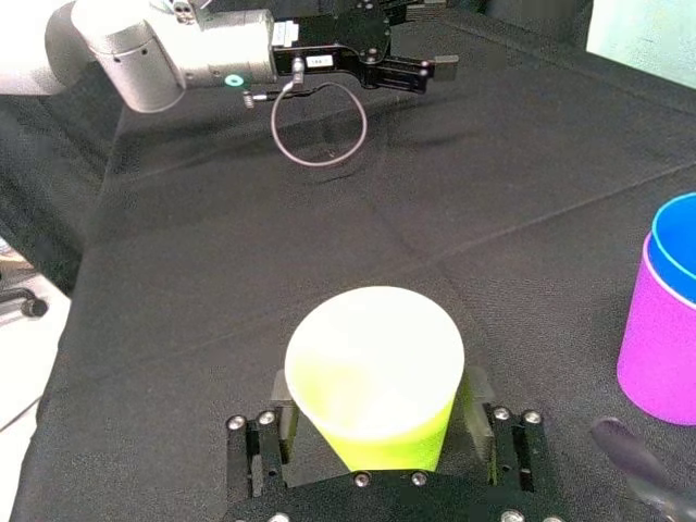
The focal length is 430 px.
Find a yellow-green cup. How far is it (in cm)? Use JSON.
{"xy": [375, 358], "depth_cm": 18.6}
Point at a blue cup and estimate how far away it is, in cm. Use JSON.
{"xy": [672, 241], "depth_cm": 18.6}
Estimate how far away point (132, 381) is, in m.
0.262
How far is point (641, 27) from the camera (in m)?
0.752
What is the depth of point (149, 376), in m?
0.263
